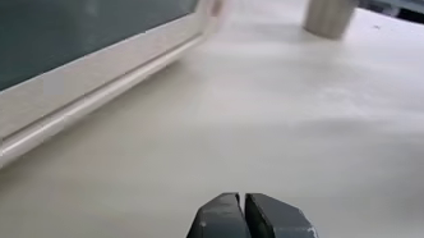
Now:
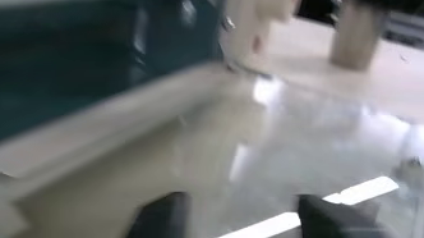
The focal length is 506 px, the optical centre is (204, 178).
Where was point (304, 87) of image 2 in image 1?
[273, 57]
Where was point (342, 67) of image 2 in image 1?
[316, 35]
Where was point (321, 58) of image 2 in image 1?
[294, 25]
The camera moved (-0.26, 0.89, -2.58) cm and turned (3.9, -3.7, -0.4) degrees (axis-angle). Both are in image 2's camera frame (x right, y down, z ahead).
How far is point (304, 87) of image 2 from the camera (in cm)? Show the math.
Match in image 1: (273, 57)
Lens distortion: small
Corrected for the turn = (273, 57) rotated by (-3.9, 3.7, 0.4) degrees = (306, 92)
Disparity in y = 92 - 87 = 5 px, too small to triangulate
Depth ~ 43.4 cm
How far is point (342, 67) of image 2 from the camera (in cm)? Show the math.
Match in image 1: (316, 35)
Lens distortion: small
Corrected for the turn = (316, 35) rotated by (-3.9, 3.7, 0.4) degrees = (350, 70)
Disparity in x = 350 - 342 = 8 px, too small to triangulate
Depth ~ 52.8 cm
